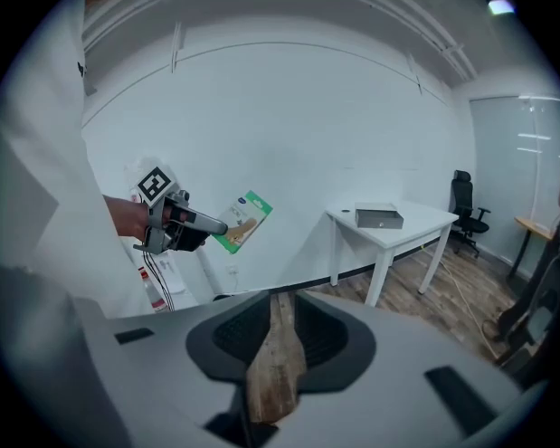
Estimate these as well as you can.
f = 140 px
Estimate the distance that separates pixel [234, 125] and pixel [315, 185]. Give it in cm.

63.6

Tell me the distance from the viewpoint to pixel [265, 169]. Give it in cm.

80.8

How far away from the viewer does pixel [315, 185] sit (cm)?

87.4

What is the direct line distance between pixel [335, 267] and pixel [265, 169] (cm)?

91.7

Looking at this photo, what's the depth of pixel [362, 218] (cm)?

55.8

